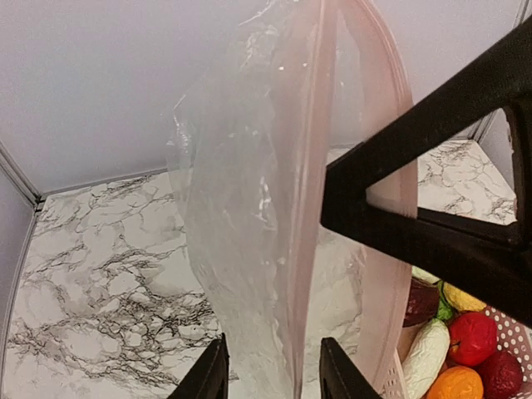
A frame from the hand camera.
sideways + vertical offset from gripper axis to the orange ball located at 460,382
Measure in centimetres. 22.8 centimeters right, 20.8 centimeters down.
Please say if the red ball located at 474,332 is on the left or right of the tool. Right.
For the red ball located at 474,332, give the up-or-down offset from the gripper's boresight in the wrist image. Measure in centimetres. 17.4 centimeters down.
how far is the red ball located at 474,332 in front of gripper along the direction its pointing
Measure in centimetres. 11.7 centimeters.
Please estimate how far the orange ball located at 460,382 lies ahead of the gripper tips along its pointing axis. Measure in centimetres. 6.6 centimeters.
